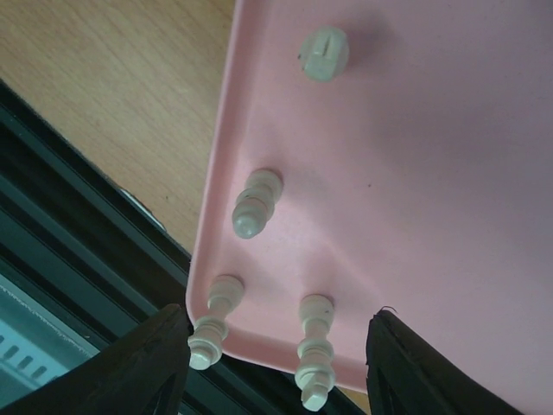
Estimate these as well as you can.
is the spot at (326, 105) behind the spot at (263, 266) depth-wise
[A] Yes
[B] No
[B] No
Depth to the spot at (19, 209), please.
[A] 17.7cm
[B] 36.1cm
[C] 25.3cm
[A] 17.7cm
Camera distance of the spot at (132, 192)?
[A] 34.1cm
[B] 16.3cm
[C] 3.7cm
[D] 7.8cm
[B] 16.3cm
